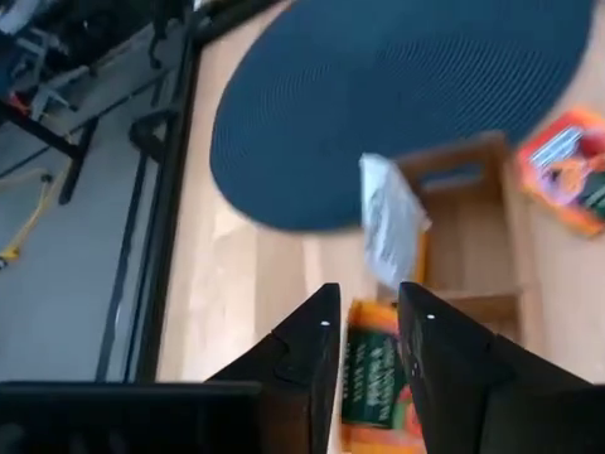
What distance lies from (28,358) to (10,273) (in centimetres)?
84.8

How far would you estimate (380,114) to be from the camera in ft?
1.14

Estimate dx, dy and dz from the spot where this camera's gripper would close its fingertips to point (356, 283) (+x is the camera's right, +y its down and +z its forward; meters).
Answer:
(0.019, 0.019, 0.176)

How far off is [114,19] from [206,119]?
367.6 centimetres

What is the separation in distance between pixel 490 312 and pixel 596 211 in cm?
9.1

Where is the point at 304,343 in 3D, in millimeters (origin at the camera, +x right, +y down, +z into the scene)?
(0, 20, 69)

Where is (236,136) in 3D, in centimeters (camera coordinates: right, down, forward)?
(-7.0, -9.7, 44.6)

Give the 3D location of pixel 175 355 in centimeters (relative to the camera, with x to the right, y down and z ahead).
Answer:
(-10.3, 10.5, 34.3)

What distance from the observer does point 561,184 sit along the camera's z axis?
23.6 centimetres

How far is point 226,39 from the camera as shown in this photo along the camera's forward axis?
581mm

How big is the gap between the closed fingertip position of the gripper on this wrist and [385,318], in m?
0.09

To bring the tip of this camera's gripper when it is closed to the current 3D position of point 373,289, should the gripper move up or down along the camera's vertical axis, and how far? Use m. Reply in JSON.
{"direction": "down", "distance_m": 0.022}

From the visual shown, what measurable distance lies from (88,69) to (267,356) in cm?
438.4

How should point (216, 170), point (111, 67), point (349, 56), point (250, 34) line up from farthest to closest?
point (111, 67) > point (250, 34) > point (216, 170) > point (349, 56)

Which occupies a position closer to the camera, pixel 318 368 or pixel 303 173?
pixel 318 368

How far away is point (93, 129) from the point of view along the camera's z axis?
322.5 centimetres

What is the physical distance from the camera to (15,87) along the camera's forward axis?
366.8 cm

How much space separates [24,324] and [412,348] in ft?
9.16

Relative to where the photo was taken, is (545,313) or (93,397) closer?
(93,397)

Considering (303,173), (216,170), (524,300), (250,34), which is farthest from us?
(250,34)

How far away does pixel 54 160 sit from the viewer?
3299 millimetres

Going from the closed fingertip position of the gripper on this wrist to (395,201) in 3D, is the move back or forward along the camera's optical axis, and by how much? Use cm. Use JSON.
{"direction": "forward", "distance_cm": 11.2}

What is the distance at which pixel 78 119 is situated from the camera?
3473 millimetres

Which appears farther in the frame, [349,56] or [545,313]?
[349,56]

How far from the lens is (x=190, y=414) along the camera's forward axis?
35 millimetres

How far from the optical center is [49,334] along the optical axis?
2.17 meters

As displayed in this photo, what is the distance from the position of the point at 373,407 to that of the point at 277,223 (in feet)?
0.66
